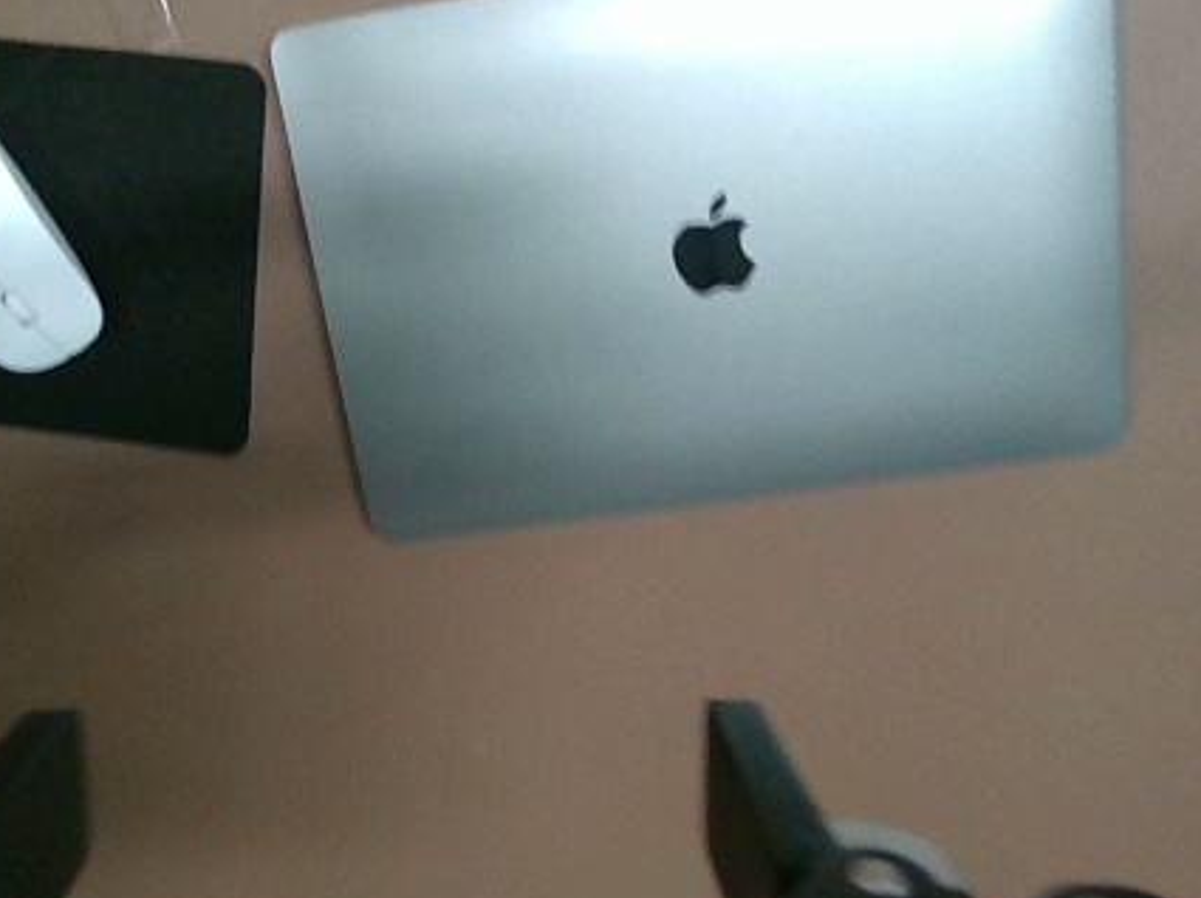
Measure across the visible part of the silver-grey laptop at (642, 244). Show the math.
True size ≈ 30.2 cm
Edge pixels: (324, 301), (1117, 161)
Apparent size = √((1117 − 324)² + (301 − 161)²) = 805 px
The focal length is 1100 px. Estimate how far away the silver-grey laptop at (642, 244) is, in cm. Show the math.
Distance from the camera = focal length × true size / apparent size = 1100 × 30.2 / 805 = 41.3 cm
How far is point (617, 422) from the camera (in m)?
0.439
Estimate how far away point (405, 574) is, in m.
0.469
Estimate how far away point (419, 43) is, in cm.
40.5
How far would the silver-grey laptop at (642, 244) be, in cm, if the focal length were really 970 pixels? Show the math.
Distance from the camera = focal length × true size / apparent size = 970 × 30.2 / 805 = 36.4 cm
